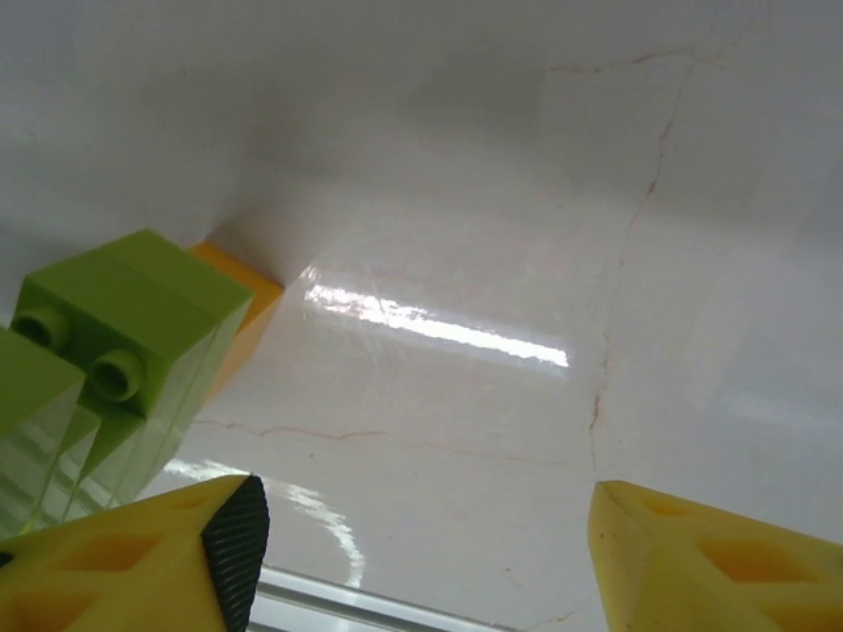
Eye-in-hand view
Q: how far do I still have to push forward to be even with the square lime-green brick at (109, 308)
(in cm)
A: 2.1 centimetres
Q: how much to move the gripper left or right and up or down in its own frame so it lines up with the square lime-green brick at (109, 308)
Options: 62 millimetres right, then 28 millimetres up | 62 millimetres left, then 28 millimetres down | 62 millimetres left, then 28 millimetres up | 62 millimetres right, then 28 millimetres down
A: 62 millimetres left, then 28 millimetres up
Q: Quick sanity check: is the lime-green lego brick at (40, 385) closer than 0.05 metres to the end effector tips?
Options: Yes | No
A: No
